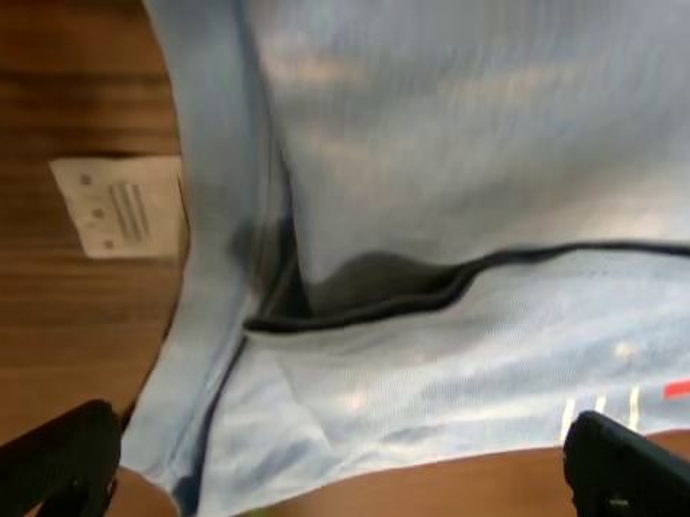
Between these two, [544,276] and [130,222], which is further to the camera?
[544,276]

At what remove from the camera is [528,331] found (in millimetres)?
139

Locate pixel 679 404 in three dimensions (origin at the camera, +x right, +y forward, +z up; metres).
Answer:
(0.141, 0.197, -0.062)

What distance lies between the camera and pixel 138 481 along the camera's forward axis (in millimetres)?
190

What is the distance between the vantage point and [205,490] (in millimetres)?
166

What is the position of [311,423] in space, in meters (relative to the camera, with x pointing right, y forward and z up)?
(-0.012, 0.162, -0.057)

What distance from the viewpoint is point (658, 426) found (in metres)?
0.21

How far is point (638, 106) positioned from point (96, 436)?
0.13 m

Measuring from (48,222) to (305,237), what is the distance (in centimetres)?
5.5

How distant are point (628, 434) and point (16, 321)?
0.14 metres

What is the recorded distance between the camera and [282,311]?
0.13 meters

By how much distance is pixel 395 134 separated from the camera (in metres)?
0.10

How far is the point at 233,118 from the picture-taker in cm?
9.0

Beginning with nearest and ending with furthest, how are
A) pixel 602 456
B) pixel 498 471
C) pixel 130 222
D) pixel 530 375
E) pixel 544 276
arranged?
pixel 602 456 → pixel 130 222 → pixel 544 276 → pixel 530 375 → pixel 498 471

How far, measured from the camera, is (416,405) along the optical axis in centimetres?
15.6

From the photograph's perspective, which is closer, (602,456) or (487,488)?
(602,456)

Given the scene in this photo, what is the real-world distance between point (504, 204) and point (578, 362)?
0.07m

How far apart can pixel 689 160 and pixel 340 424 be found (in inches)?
4.89

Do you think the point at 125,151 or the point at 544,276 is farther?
the point at 544,276

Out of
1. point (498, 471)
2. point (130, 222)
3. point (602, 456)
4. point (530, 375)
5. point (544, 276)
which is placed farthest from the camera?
point (498, 471)

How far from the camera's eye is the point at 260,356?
134mm

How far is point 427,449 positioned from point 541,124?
0.14 m

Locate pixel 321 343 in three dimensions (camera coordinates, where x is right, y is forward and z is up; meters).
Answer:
(-0.006, 0.130, -0.023)
